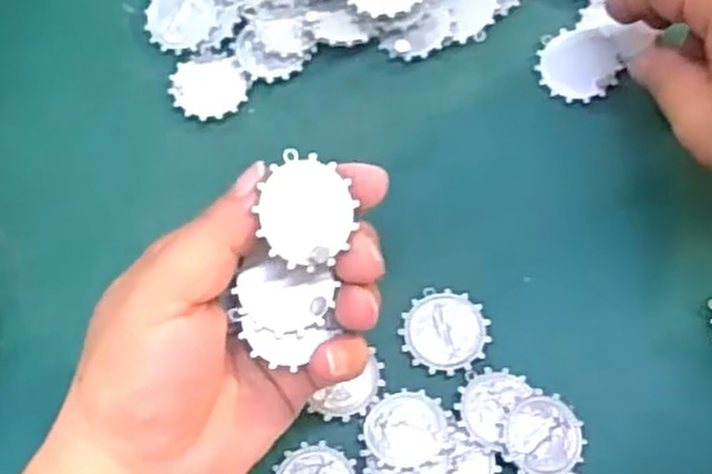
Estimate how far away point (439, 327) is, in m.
0.323
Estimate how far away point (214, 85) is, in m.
0.354
